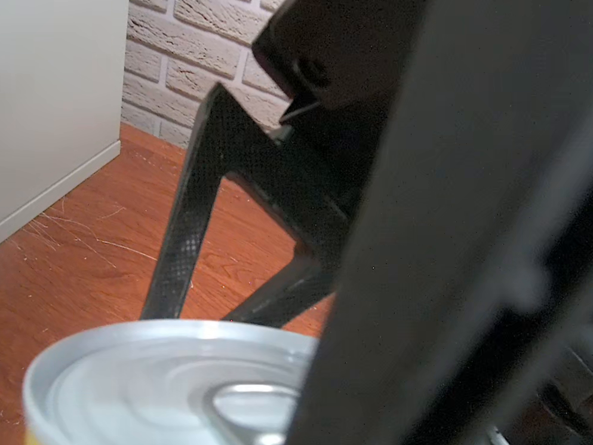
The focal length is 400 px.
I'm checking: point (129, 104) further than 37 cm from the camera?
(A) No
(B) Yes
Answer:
(B)
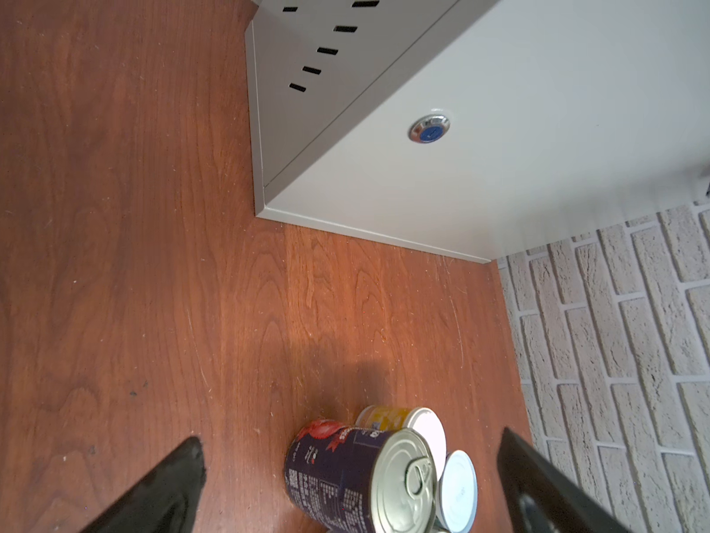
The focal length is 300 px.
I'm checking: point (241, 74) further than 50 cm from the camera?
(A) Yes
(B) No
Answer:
(B)
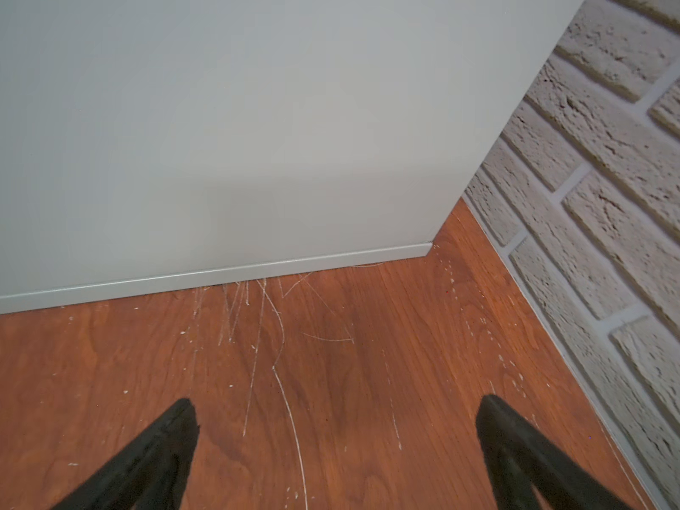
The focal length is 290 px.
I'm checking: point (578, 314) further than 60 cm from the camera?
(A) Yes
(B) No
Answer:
(B)
